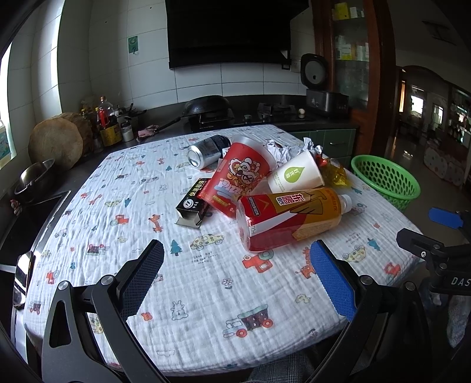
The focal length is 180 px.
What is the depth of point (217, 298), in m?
0.184
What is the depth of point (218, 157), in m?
0.468
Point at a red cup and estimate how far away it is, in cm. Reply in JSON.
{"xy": [247, 161], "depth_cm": 27.1}
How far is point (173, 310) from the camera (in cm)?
16.8
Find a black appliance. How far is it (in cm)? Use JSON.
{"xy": [329, 104], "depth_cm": 101.1}
